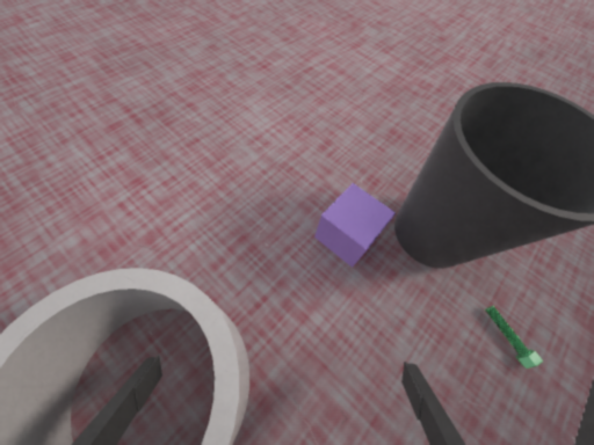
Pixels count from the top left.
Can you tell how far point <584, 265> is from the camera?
The distance between the lens and point <584, 265> is 18.5 cm.

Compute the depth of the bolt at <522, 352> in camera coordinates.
The camera is separated from the bolt at <522, 352> by 14.9 cm.

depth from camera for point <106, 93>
Seen from the camera, point <106, 93> lies at a depth of 22.6 cm.

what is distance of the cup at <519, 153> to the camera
The estimated depth of the cup at <519, 153> from the camera is 14.6 cm.

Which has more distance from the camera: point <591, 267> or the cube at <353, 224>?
Of the cube at <353, 224> and point <591, 267>, the one farther from the camera is point <591, 267>.

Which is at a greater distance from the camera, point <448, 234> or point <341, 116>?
Ranking point <448, 234> and point <341, 116> by depth, the farther comes out as point <341, 116>.

